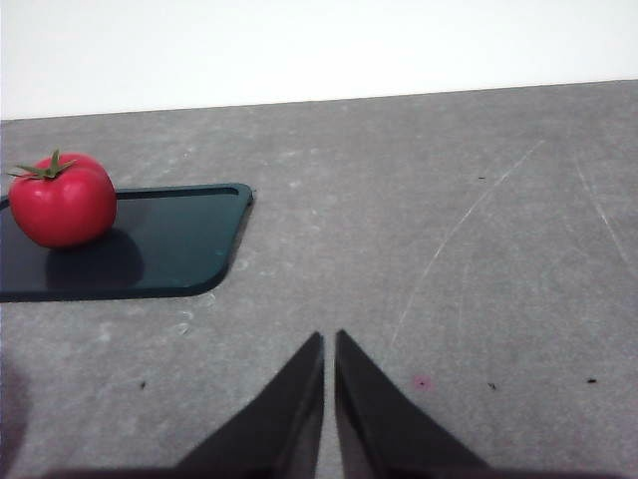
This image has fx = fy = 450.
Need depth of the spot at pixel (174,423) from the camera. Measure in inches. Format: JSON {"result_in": 9.4}
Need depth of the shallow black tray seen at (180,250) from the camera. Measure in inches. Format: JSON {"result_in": 14.4}
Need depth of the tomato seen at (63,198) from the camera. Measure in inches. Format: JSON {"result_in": 13.6}
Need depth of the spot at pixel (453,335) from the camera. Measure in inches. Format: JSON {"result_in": 10.8}
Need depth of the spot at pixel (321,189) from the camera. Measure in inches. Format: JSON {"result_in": 17.6}
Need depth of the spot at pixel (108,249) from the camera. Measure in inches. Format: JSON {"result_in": 14.7}
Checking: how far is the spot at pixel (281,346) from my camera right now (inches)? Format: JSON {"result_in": 10.9}
